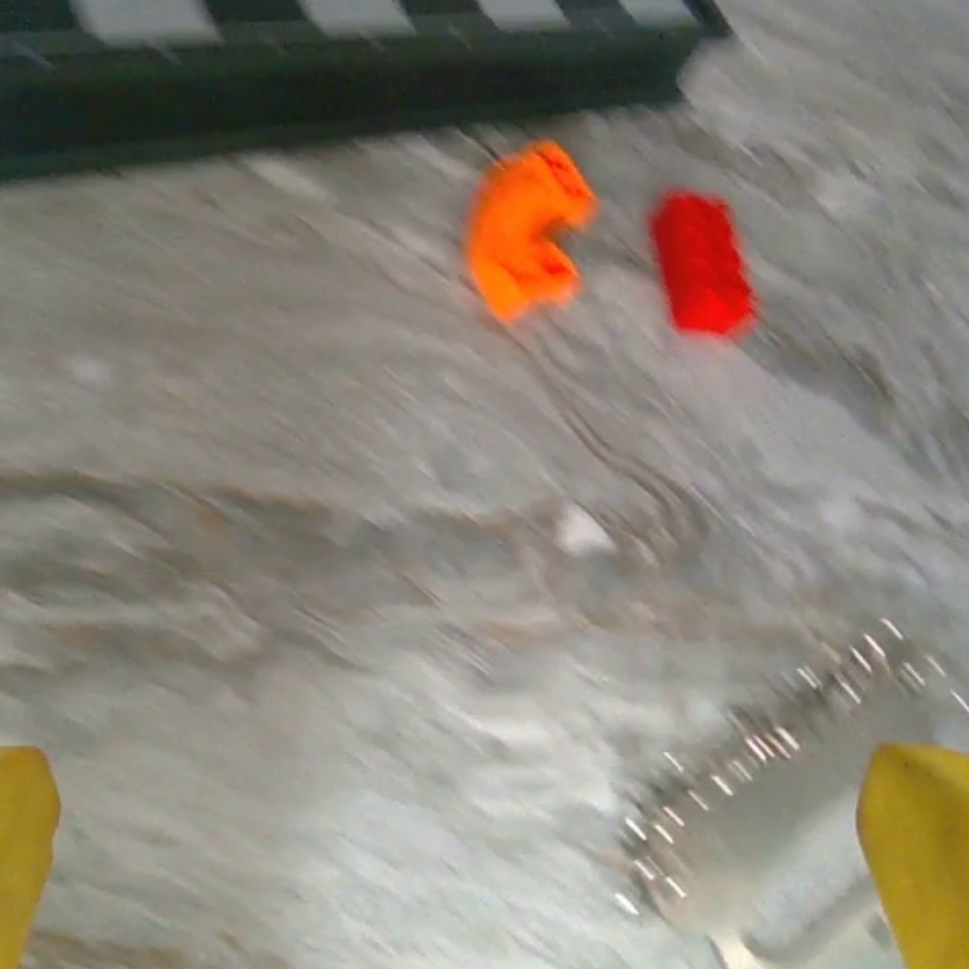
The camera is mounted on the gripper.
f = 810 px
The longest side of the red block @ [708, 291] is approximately 6.6 cm.
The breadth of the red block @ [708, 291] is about 3.6 cm.
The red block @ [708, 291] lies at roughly 34.7 cm from the camera.
